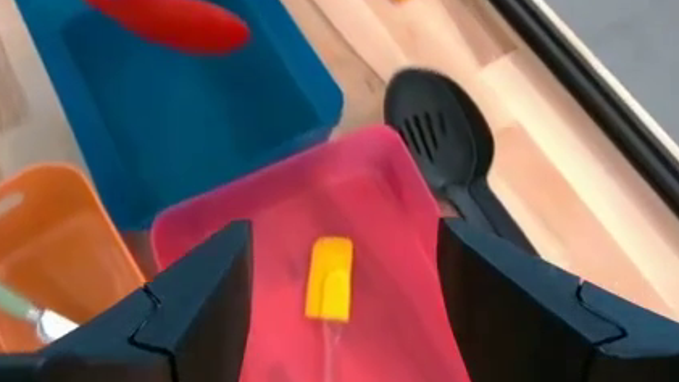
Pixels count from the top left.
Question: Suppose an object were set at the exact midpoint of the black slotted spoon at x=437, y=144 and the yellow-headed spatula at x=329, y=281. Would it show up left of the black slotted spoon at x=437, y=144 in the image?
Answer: yes

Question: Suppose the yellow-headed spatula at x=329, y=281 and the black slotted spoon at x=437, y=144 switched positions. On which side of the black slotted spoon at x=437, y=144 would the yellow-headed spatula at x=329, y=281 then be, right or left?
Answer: right

